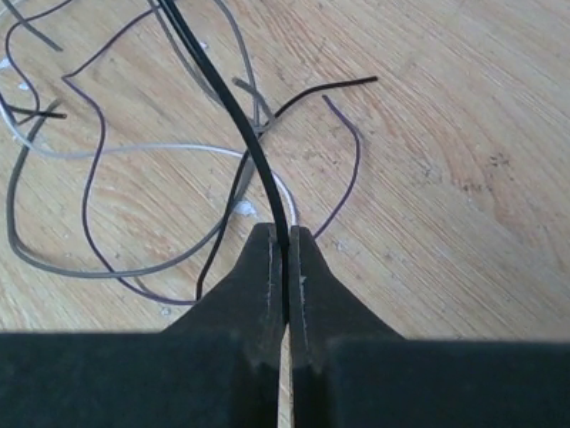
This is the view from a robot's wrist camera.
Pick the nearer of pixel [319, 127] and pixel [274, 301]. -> pixel [274, 301]
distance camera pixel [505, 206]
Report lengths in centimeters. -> 26.6 centimetres
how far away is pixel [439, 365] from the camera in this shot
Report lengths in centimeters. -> 3.4 centimetres
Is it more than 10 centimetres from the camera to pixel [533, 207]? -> yep
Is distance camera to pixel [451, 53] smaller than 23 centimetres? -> nope
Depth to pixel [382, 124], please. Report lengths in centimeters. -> 29.0 centimetres
